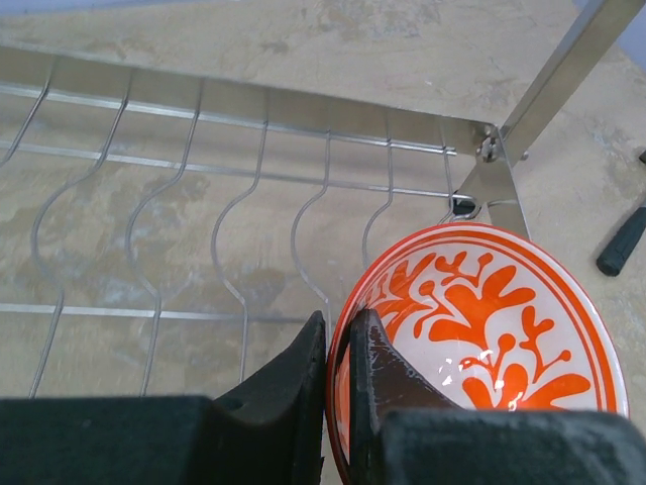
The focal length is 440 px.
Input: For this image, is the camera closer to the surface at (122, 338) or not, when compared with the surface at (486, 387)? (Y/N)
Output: N
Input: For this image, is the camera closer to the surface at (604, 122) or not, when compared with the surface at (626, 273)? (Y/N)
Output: N
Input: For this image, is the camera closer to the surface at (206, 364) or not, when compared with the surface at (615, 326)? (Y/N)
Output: Y
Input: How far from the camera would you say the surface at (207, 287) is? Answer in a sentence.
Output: The distance from the camera to the surface at (207, 287) is 25.6 cm.
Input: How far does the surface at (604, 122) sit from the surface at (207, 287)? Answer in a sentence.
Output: The 3D distance between the surface at (207, 287) and the surface at (604, 122) comes to 39.6 cm.
